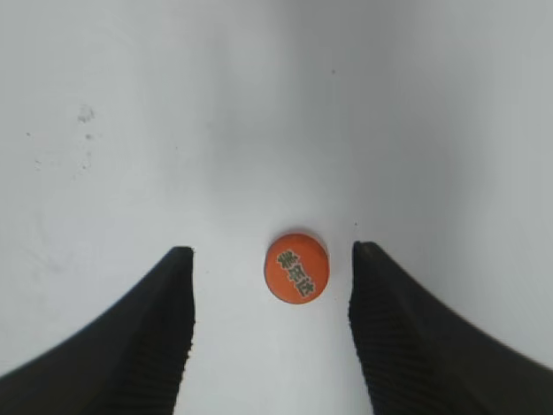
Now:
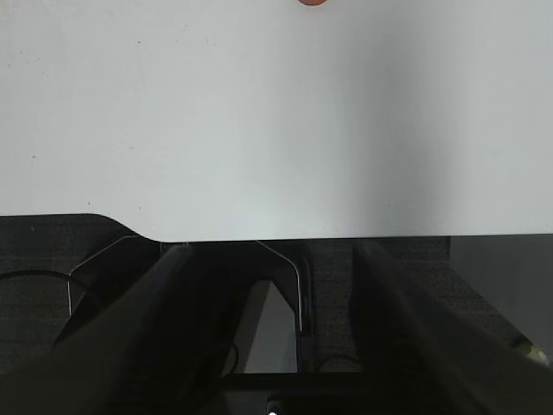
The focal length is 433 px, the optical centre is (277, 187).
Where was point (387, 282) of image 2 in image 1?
on the gripper
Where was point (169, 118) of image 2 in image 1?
out of view
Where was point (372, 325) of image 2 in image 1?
on the gripper
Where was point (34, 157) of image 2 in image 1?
out of view
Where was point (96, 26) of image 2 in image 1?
out of view
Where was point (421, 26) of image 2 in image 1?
[472, 313]
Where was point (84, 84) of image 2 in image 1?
out of view
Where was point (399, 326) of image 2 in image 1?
on the gripper
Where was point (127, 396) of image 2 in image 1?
on the gripper
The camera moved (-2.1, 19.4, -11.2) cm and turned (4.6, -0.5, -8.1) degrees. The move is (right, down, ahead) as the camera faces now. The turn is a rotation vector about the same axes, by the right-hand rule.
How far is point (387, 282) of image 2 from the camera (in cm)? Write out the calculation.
In image 1: it moves with the camera, so can't triangulate
Depth ~ 9.5 cm
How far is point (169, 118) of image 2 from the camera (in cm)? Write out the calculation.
In image 1: out of view, so can't triangulate
Depth ~ 32.5 cm
